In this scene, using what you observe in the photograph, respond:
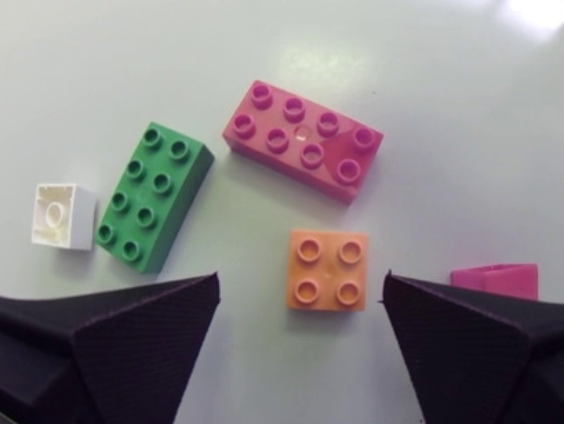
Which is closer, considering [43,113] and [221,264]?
[221,264]

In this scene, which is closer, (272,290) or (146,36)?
(272,290)

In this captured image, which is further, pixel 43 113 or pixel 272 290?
pixel 43 113

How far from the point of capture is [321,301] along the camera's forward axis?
0.384ft

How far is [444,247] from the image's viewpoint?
13.5cm

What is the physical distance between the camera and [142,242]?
0.410 ft

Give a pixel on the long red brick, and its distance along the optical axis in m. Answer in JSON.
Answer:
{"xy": [302, 140], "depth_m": 0.127}

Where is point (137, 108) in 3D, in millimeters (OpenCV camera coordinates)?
(-82, -57, 156)

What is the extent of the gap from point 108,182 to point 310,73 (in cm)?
12.3

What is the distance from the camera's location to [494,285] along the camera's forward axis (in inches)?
3.99

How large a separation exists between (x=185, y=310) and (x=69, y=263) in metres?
0.110

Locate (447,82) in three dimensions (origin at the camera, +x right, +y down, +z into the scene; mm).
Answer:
(92, -72, 147)

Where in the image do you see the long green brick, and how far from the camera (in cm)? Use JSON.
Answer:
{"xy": [155, 195], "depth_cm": 12.8}

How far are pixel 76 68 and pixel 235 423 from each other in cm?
23.6

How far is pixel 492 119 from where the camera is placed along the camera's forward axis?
0.143 meters

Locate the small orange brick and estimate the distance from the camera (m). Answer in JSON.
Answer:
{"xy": [327, 268], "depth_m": 0.119}

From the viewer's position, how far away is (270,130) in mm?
126

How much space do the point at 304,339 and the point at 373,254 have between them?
49mm

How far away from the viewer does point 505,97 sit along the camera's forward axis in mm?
144

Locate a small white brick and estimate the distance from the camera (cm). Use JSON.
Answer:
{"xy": [57, 213], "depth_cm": 12.9}

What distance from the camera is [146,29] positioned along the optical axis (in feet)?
0.541
